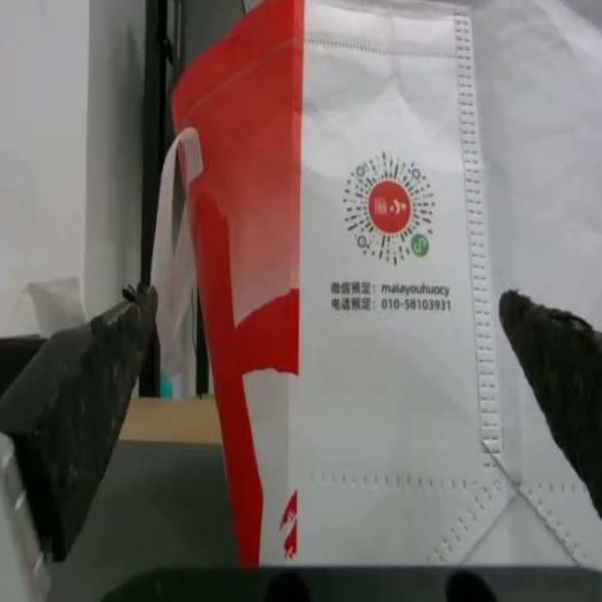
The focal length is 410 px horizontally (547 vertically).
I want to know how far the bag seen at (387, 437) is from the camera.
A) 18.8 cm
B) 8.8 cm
A) 18.8 cm
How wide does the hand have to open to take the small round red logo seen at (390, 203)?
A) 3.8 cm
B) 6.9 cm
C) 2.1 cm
C) 2.1 cm
